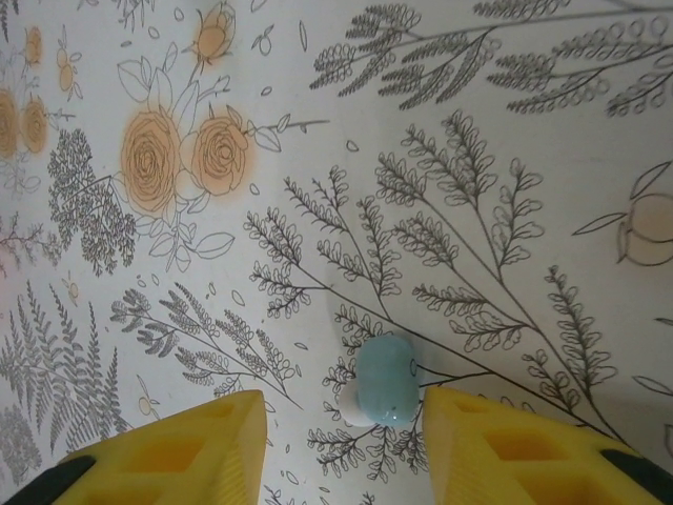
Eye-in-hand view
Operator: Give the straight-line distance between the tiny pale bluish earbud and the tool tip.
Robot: 0.009 m.
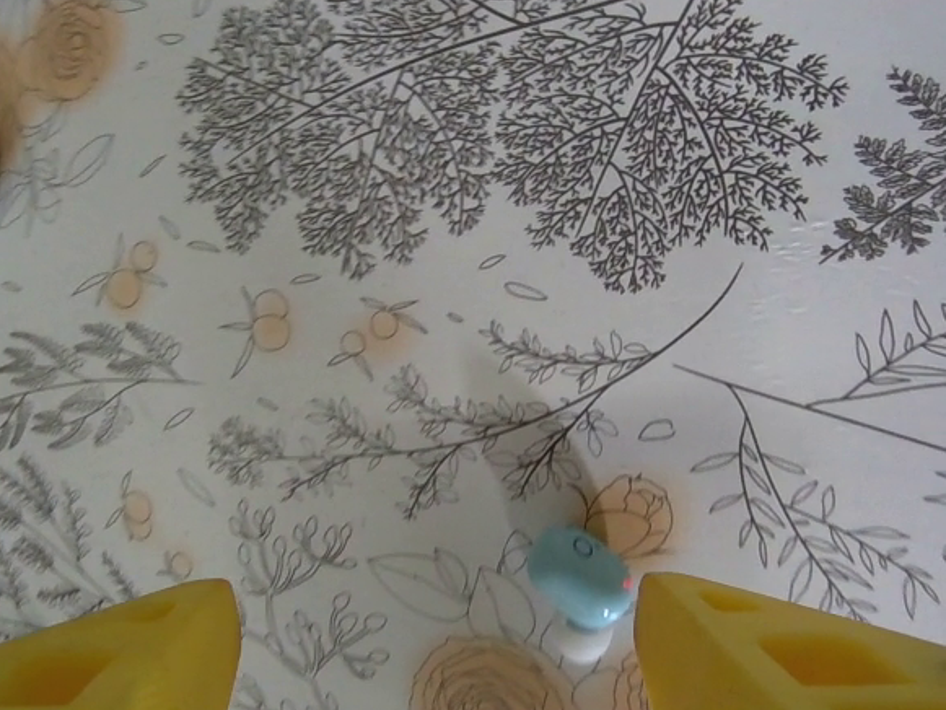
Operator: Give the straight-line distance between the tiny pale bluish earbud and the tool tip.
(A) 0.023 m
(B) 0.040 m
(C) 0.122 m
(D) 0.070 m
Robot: B
